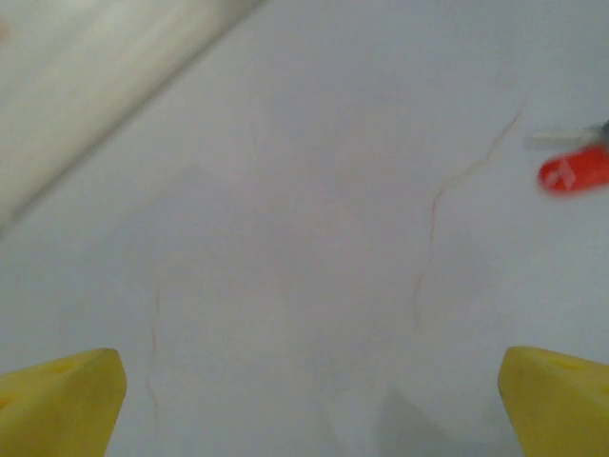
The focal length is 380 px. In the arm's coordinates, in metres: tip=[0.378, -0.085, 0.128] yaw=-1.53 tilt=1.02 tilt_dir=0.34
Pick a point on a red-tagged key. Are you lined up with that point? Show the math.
Red-tagged key: pixel (580, 170)
Where the gripper would land, going straight down: (411, 396)
Gap right in the picture ~ 0.098 m
Gap up in the picture ~ 0.095 m
Picture right, in the arm's axes = (cos(yaw), sin(yaw)) = (cos(-1.53), sin(-1.53)) = (0.041, -0.999)
Picture up, in the arm's axes = (-sin(yaw), cos(yaw)) = (0.999, 0.041)
Move = gap right * picture right + gap up * picture up = 0.098 * (0.041, -0.999) + 0.095 * (0.999, 0.041) = (0.099, -0.094) m
New position = tip + move = (0.378, -0.085) + (0.099, -0.094) = (0.477, -0.179) m
Length of the move = sqrt(0.099**2 + (-0.094)**2) = 0.137 m
Lined up (within 0.02 m)? 0.137 >= 0.02, so no
